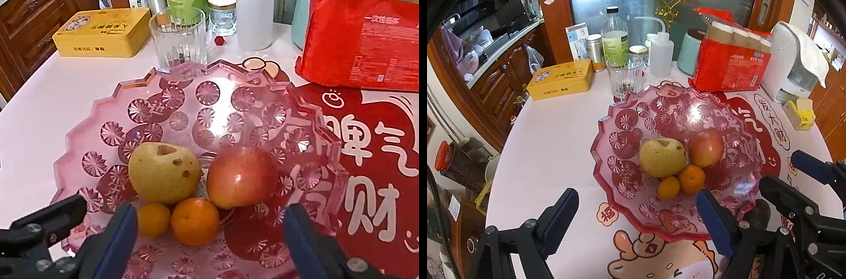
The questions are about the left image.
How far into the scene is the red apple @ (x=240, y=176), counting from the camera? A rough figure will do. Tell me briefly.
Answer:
The camera sees the red apple @ (x=240, y=176) at a depth of 10 in.
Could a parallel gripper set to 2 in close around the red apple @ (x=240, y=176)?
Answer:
no
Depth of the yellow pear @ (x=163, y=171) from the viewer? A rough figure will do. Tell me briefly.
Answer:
The range from the camera to the yellow pear @ (x=163, y=171) is 10 in.
